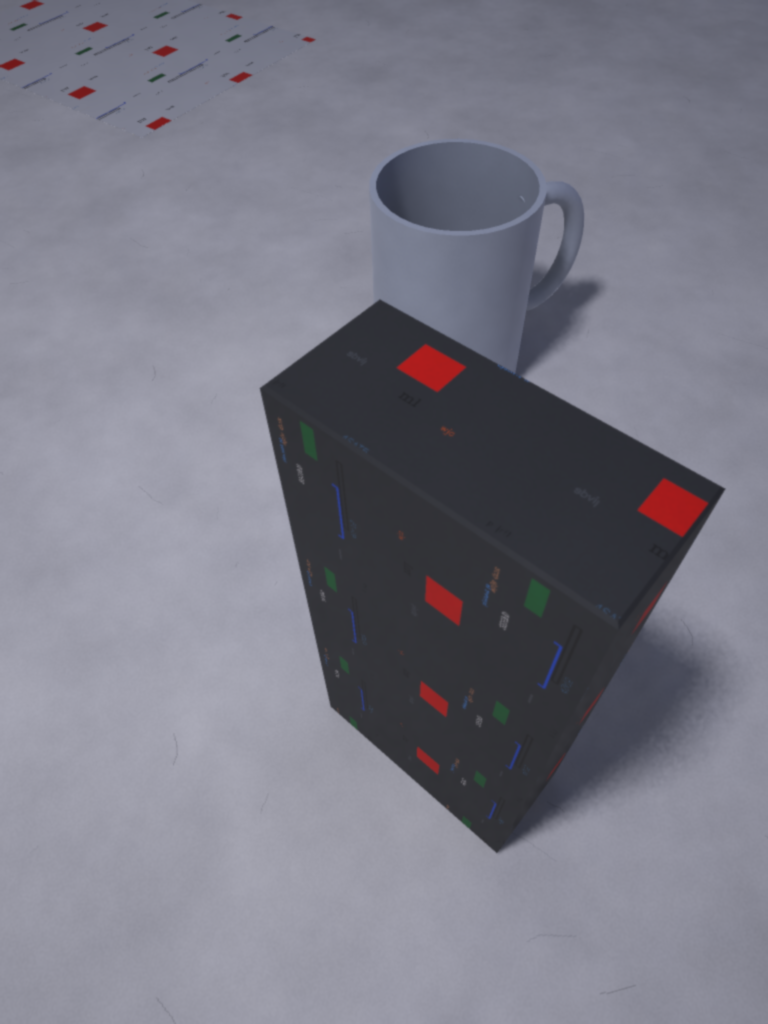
Range to the mug at (467, 265)?
A. 25 in B. 12 in
-> B. 12 in
Range to the spot at pixel (440, 166)?
A. 14 in B. 6 in C. 4 in D. 9 in
-> A. 14 in
Range to the spot at pixel (328, 586)?
A. 8 in B. 5 in C. 11 in
-> A. 8 in
Range to the box at (468, 554)?
A. 3 in B. 5 in C. 2 in
-> B. 5 in
Range to the spot at pixel (378, 97)?
A. 23 in B. 7 in C. 41 in D. 13 in
-> A. 23 in
Range to the spot at pixel (407, 746)?
A. 4 in B. 45 in C. 21 in D. 9 in
-> D. 9 in
Measure the mug at (467, 265) to the box at (468, 554), straight line.
A. 6 in B. 8 in
-> B. 8 in
